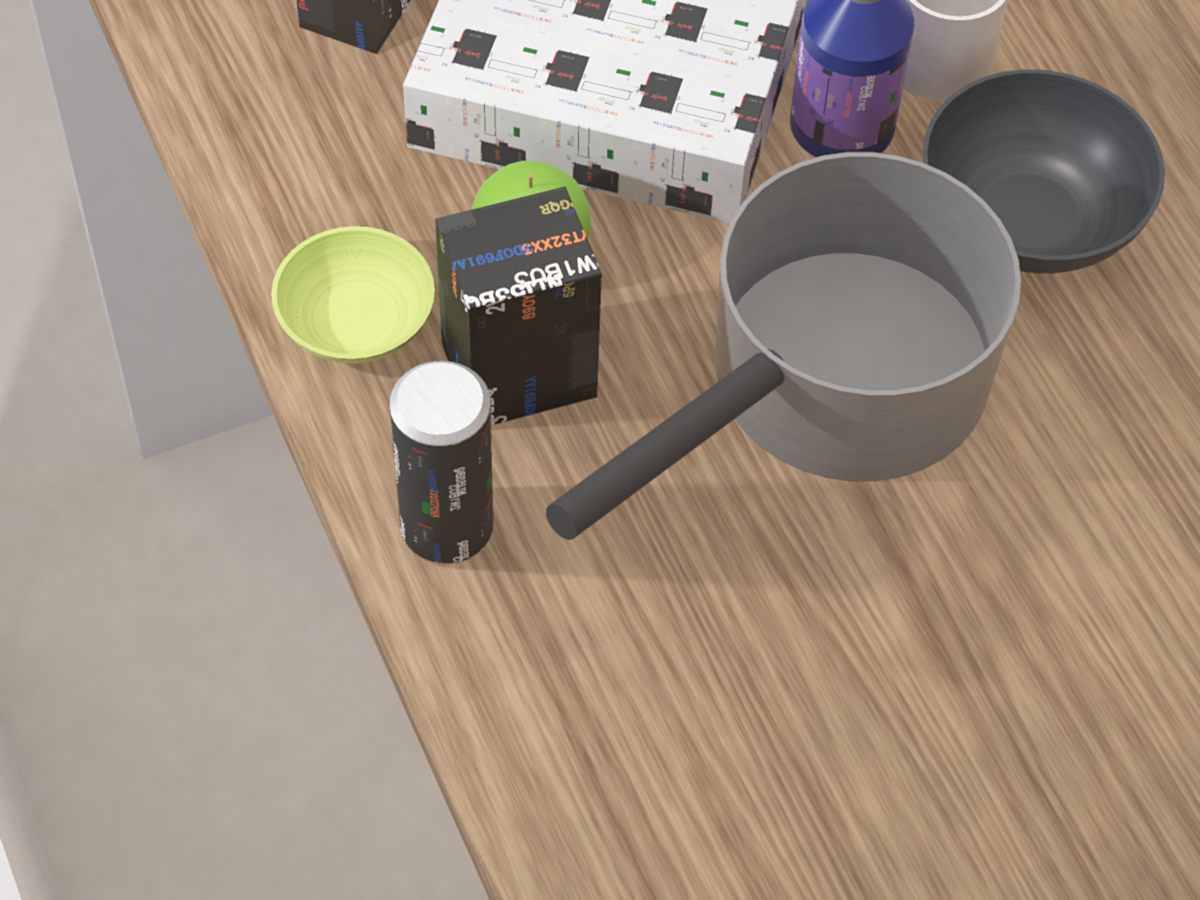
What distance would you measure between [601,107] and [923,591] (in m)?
0.356

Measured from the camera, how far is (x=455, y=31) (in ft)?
5.218

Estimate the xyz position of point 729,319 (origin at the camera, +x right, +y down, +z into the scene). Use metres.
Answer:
(0.073, -0.073, 1.451)

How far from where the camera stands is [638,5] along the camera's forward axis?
5.266ft

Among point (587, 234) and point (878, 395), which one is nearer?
point (878, 395)

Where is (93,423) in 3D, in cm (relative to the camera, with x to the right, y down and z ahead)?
(-50.6, -2.6, 257.3)

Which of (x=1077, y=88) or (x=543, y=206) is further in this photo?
(x=1077, y=88)

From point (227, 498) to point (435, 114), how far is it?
1016 mm

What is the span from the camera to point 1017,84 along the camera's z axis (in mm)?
1599

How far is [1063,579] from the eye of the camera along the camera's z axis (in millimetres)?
1462

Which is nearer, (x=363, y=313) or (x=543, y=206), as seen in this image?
(x=543, y=206)

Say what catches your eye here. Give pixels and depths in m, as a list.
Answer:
- bowl (353,294): 1.552 m
- mug (952,45): 1.603 m

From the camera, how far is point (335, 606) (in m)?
2.468

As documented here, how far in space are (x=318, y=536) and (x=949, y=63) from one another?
1.071 metres

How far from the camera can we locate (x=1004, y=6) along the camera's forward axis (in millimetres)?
1599

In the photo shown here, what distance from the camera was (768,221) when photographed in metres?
1.519

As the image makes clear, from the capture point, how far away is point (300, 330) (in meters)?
1.529

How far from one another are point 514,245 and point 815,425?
0.197m
